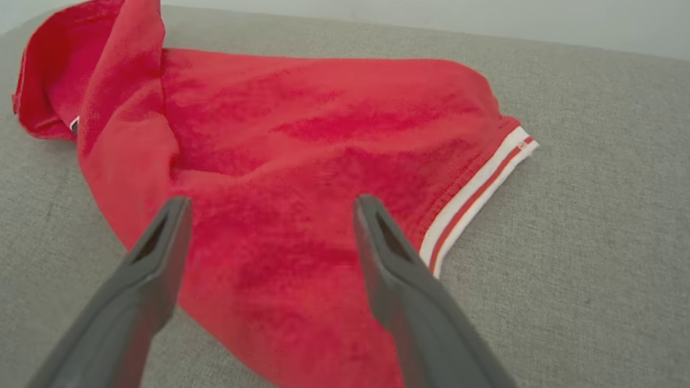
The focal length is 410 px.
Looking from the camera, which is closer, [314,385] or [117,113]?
[314,385]

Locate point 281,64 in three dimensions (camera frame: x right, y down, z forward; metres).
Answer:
(-0.042, -0.087, 0.265)

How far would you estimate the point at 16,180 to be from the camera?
24.9 centimetres

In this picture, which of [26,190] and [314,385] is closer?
[314,385]

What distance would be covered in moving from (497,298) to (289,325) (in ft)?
0.332

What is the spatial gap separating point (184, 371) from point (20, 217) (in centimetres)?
15.4

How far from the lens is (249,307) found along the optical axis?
0.156 metres

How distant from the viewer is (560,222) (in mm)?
228

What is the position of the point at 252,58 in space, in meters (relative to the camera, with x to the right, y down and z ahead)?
(-0.067, -0.100, 0.288)

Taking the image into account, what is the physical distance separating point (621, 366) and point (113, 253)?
24.6 cm

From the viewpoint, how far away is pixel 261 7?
0.606m

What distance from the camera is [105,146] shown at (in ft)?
0.659

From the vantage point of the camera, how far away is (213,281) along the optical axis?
15.6 centimetres

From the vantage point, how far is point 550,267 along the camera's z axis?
8.32 inches

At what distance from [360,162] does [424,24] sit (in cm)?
44.4

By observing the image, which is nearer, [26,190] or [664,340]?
[664,340]

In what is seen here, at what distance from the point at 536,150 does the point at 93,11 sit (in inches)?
13.42

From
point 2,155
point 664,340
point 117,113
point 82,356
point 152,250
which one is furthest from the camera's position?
point 2,155

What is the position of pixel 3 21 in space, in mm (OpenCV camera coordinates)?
(-774, -392, 786)

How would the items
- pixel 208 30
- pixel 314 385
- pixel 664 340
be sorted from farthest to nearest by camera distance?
pixel 208 30
pixel 664 340
pixel 314 385

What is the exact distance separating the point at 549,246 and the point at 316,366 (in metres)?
0.134

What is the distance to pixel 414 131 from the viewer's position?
217 mm

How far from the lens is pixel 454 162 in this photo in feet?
0.706
